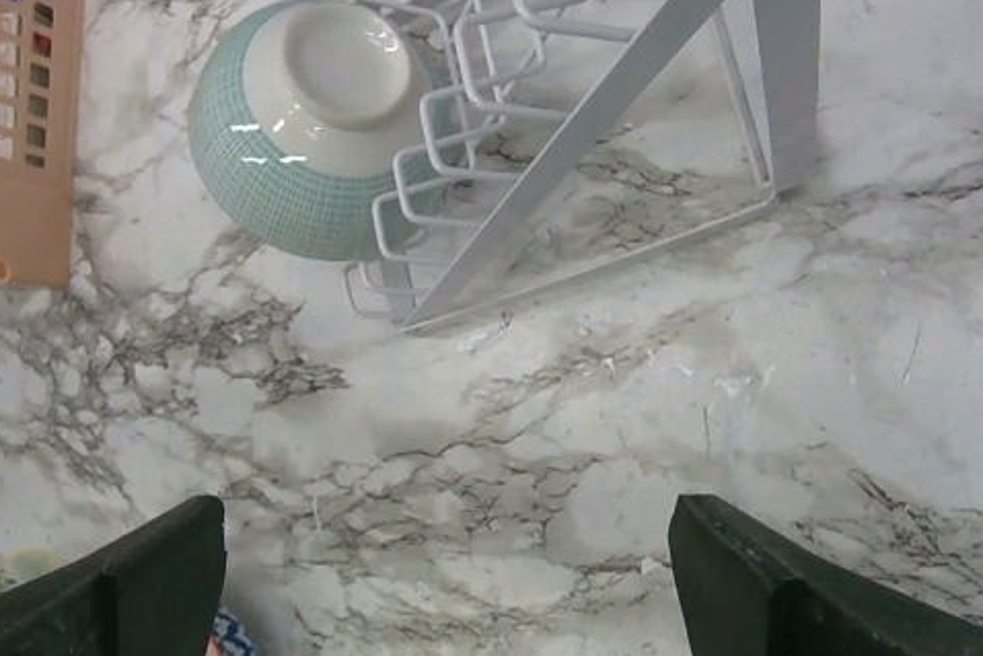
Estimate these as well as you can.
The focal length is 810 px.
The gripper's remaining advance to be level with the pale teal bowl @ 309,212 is 17.9cm.
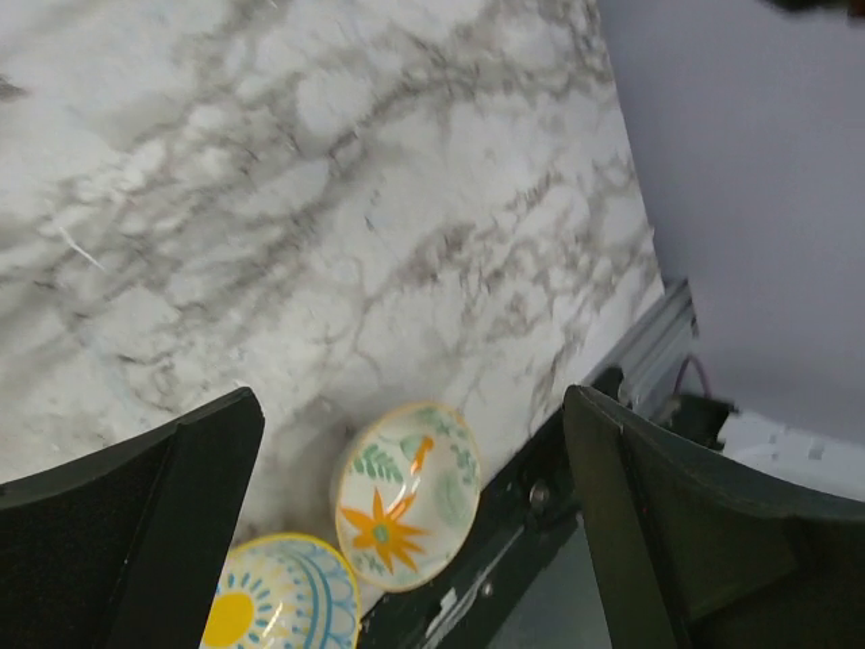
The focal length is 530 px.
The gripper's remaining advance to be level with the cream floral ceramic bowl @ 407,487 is 8.5cm.
